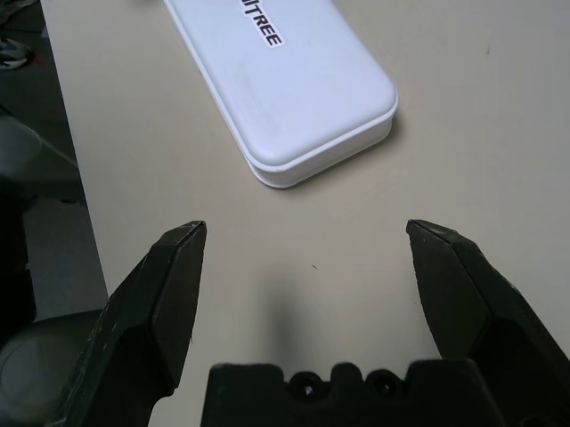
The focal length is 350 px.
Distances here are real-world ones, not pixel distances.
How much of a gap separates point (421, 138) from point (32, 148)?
398 mm

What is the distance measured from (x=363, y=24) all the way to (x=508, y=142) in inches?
4.45

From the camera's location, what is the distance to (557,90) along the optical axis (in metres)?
0.20

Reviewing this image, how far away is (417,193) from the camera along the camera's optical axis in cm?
18.6

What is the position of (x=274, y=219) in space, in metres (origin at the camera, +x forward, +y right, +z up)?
(0.189, -0.003, -0.003)

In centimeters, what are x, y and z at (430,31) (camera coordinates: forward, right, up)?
(21.5, 9.4, 11.3)

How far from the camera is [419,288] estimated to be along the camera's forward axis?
113 millimetres

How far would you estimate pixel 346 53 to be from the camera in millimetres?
187

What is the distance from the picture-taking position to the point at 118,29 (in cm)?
24.4

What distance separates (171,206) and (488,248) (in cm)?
16.8

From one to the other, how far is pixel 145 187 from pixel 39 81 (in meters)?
1.06

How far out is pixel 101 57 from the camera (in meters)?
0.24

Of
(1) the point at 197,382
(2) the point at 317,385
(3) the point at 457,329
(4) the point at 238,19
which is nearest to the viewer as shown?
(2) the point at 317,385

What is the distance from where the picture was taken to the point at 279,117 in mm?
176

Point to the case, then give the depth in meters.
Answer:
(294, 80), 0.182 meters

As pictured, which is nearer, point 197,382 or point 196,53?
point 197,382

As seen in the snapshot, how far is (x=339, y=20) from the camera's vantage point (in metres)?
0.20

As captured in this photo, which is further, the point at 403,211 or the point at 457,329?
the point at 403,211
